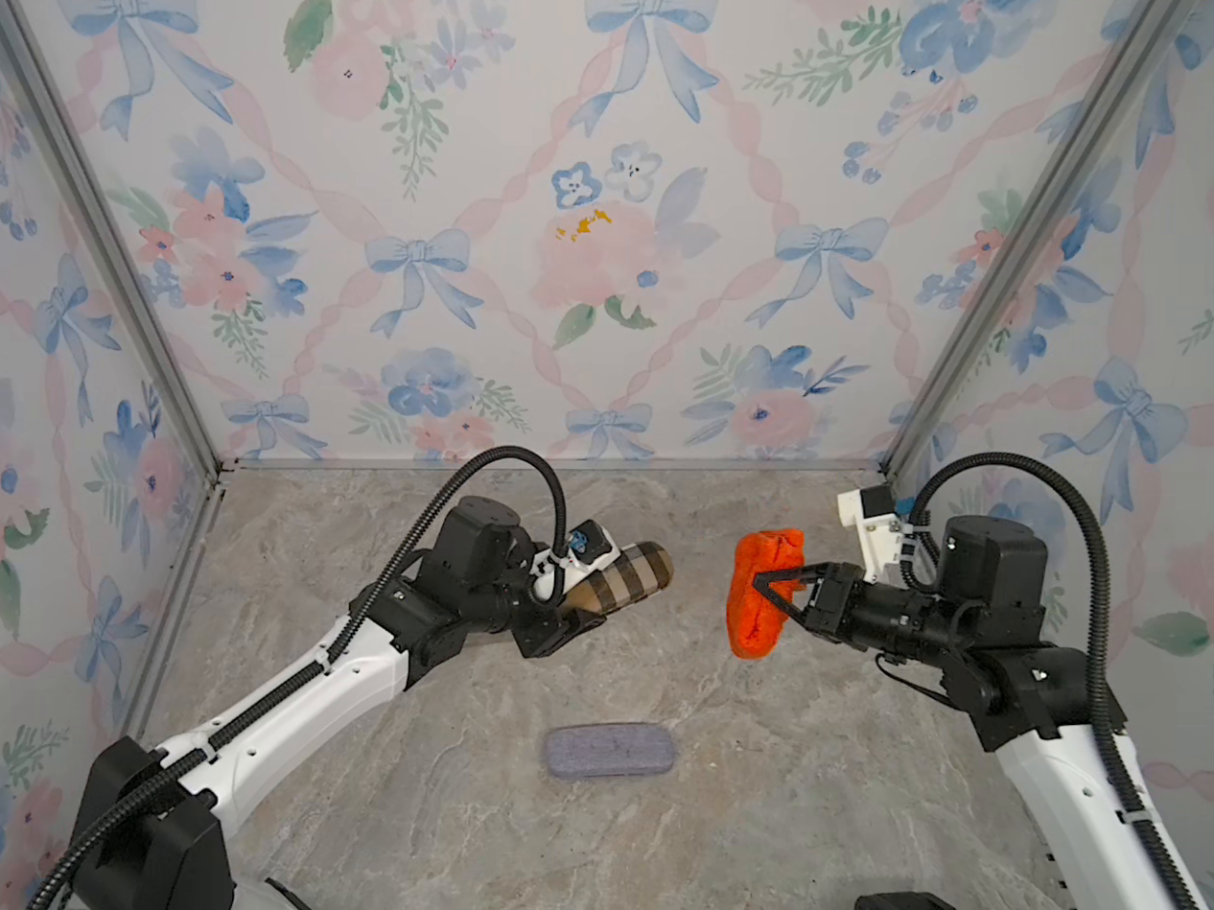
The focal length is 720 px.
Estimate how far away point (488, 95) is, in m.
0.832
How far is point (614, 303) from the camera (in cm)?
104.2
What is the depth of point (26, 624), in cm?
78.6
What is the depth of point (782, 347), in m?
1.103
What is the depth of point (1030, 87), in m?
0.816
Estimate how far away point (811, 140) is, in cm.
86.9
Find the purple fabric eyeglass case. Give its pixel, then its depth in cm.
(570, 750), 88.5 cm
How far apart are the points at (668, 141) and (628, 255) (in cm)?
15.2
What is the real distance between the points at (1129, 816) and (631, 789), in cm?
52.2
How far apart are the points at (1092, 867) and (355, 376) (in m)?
1.030
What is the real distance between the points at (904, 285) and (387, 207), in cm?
72.3
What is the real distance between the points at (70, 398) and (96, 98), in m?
0.345
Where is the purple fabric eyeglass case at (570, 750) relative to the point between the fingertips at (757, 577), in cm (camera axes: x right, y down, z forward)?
-16.8, 22.3, 18.3
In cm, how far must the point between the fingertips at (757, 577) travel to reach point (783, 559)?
3.3
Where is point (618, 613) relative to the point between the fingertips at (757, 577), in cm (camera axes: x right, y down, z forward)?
-12.7, 4.1, 6.2
